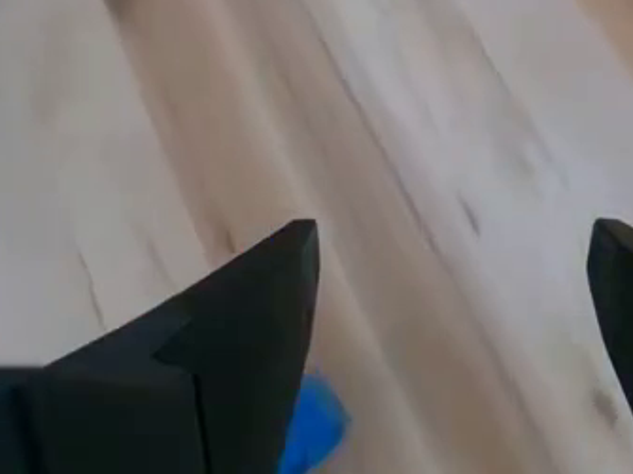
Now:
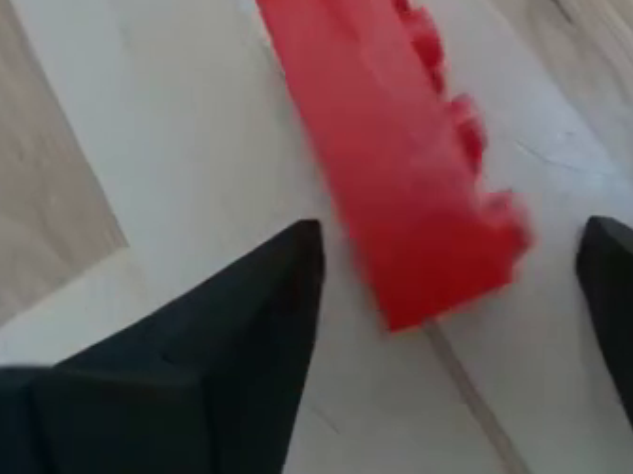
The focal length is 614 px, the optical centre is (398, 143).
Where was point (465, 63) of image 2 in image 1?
hidden
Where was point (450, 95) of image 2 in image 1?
hidden
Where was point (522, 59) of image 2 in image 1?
hidden
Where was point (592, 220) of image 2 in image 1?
on the gripper
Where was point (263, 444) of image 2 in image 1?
on the gripper
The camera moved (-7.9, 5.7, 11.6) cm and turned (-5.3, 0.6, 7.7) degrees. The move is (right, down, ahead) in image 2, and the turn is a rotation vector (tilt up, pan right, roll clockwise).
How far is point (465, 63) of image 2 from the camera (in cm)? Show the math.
Same point in image 1: hidden, so can't triangulate
Estimated depth ≈ 11.5 cm
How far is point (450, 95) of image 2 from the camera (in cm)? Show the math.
Same point in image 1: hidden, so can't triangulate
Estimated depth ≈ 11.4 cm
